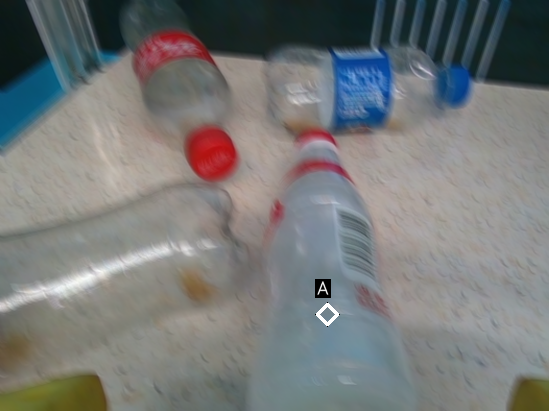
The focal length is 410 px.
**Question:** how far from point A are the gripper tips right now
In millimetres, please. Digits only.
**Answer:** 42

